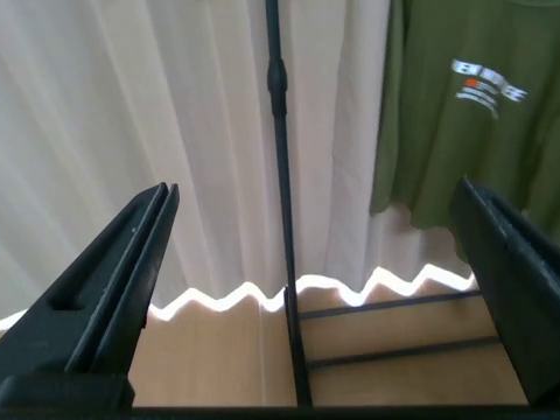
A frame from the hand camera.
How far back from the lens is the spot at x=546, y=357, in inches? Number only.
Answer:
4.1
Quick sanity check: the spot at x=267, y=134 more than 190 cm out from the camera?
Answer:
nope
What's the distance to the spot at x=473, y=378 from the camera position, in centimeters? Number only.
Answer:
101.1
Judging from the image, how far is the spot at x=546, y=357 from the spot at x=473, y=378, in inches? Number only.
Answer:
42.7
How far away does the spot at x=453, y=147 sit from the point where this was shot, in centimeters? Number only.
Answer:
75.0
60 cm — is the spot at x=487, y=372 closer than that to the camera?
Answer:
nope
